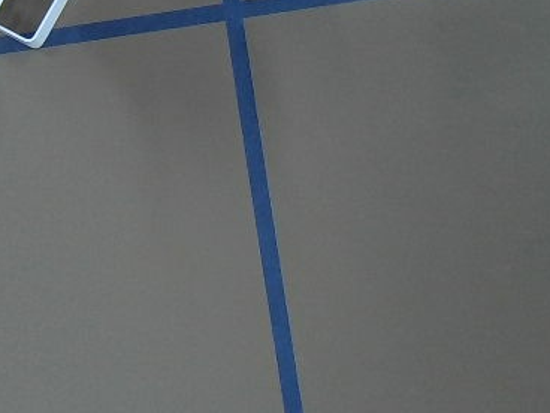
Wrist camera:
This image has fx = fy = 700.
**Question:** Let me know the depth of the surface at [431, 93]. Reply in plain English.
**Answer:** 39cm from the camera.

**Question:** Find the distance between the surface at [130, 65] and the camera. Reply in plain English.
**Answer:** Approximately 38cm.

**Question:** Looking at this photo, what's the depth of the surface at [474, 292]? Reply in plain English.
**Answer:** Around 39cm.

